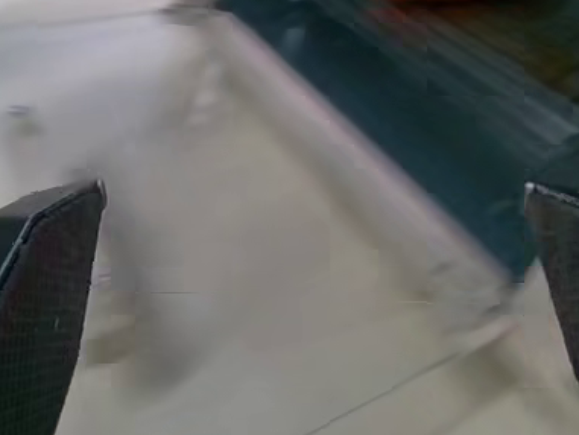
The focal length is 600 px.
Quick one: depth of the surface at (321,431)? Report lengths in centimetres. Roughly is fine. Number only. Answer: 22
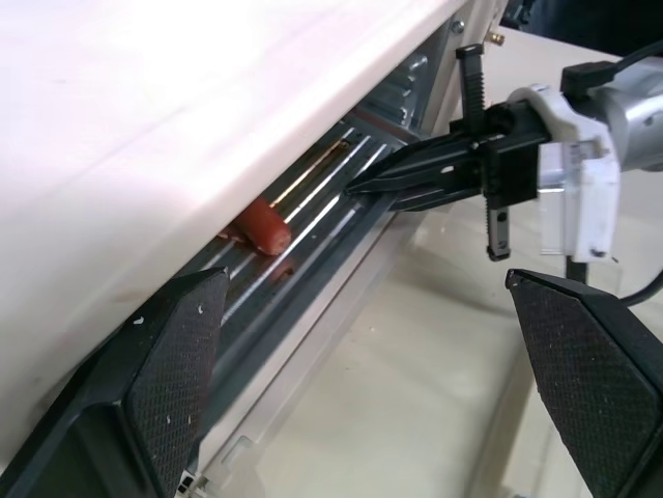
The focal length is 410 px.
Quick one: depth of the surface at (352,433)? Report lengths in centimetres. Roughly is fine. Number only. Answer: 22
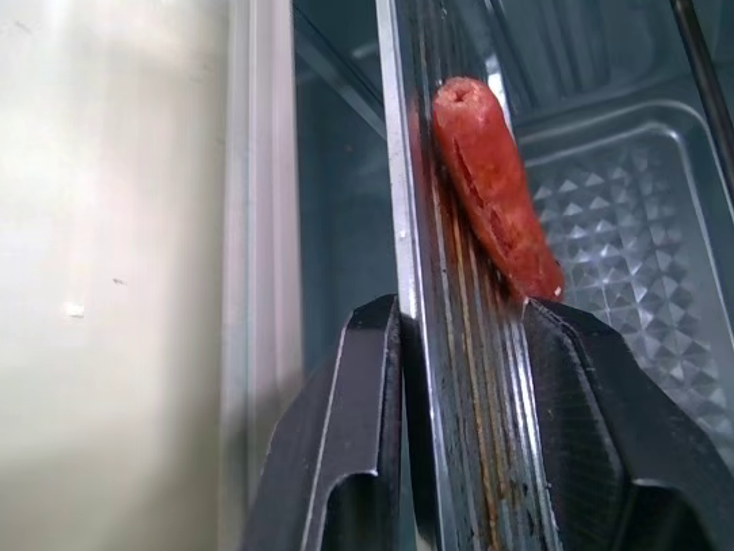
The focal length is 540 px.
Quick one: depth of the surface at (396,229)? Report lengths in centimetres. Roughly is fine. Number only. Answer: 10
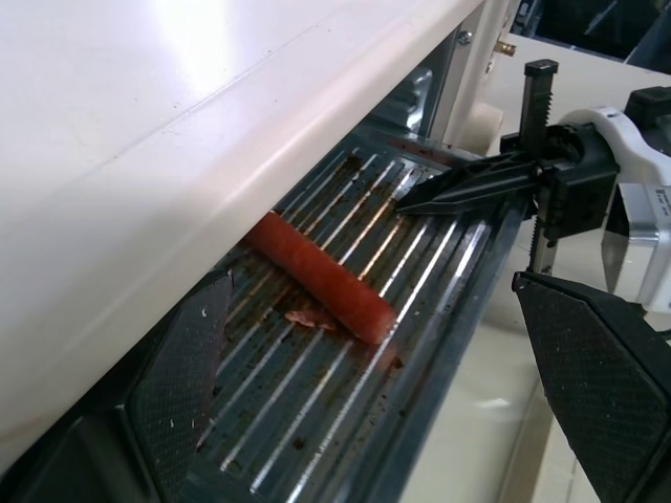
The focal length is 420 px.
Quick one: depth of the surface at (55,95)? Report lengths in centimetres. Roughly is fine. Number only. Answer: 9
